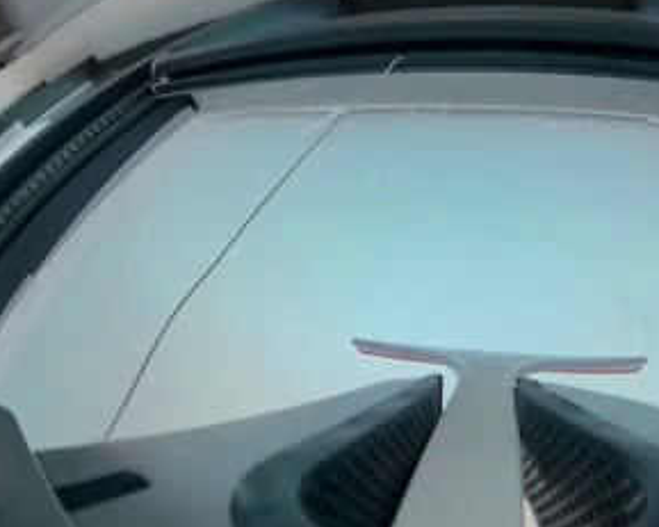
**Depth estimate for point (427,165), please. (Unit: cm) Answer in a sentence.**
The estimated depth of point (427,165) from the camera is 30.9 cm.

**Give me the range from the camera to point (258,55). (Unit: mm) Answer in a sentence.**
Along the camera's viewing axis, point (258,55) is 416 mm out.

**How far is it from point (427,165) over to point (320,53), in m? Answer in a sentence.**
The direct distance between point (427,165) and point (320,53) works out to 0.193 m.

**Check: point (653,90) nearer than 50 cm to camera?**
Yep.

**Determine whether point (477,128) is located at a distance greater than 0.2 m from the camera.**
Yep.

